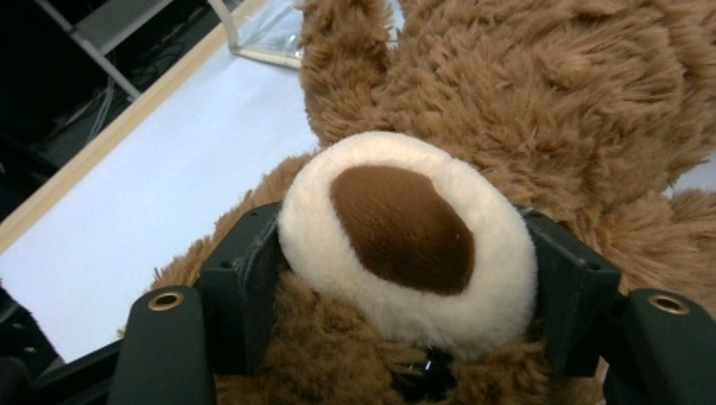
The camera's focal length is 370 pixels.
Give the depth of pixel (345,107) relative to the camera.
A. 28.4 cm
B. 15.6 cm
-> B
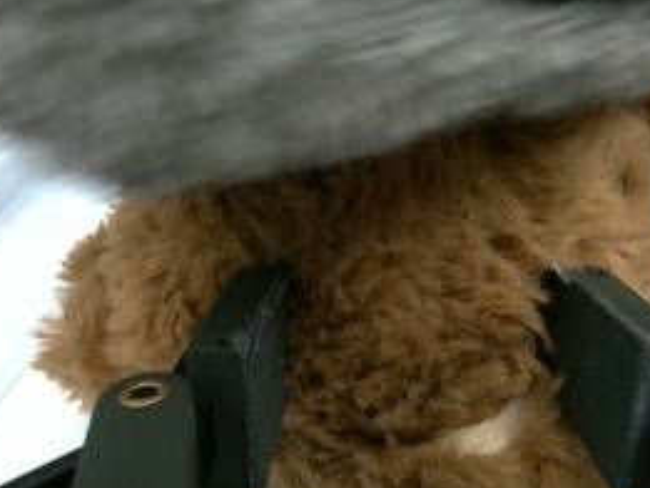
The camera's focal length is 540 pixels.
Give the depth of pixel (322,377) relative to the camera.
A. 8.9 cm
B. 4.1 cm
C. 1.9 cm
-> A
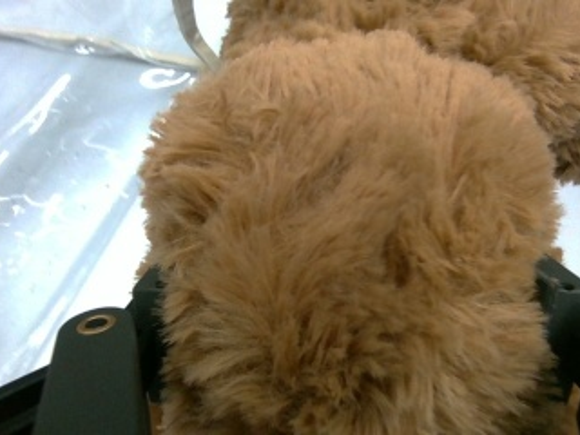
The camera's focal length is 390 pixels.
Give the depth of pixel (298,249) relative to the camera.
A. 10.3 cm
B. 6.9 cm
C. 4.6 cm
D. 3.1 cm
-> B
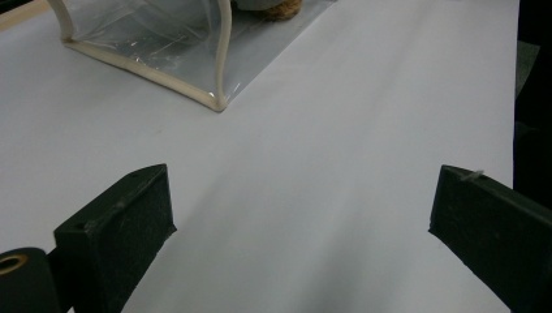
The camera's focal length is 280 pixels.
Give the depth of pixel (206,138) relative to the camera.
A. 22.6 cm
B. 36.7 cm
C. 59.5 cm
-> A
